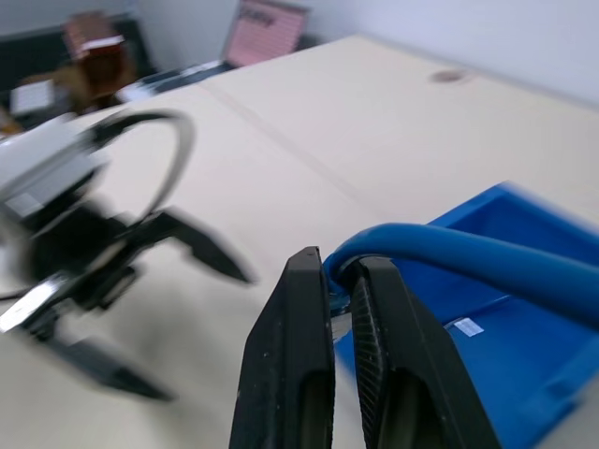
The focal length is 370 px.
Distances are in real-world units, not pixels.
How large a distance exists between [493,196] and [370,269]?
0.186m

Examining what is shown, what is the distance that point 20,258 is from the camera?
18.4cm

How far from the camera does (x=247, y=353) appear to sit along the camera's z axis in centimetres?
6.6

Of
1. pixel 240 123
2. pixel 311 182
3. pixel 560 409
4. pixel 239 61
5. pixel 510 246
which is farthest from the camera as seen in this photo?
pixel 239 61

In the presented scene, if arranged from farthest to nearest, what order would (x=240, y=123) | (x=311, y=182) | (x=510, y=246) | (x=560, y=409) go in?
(x=240, y=123) → (x=311, y=182) → (x=560, y=409) → (x=510, y=246)

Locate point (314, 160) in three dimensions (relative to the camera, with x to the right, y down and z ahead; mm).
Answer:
(22, -76, 437)

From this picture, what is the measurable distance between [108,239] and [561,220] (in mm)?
258

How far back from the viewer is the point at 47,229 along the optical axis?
0.585 feet

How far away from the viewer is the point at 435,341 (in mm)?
64

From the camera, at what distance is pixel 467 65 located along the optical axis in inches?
22.95

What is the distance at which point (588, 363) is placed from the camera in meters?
0.169

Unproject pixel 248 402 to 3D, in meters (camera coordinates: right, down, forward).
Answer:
(-0.007, 0.028, 0.057)

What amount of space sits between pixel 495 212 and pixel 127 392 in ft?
0.772

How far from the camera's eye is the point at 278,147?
0.468m

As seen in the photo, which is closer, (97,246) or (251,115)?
(97,246)

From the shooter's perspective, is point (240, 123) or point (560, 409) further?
point (240, 123)

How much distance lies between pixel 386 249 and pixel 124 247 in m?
0.179

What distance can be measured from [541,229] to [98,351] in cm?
26.3

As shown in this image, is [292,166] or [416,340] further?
[292,166]

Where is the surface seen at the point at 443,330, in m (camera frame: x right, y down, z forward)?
(0.027, 0.019, 0.067)

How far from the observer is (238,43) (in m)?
0.976

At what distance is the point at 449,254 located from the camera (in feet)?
0.195

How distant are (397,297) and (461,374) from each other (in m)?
0.017
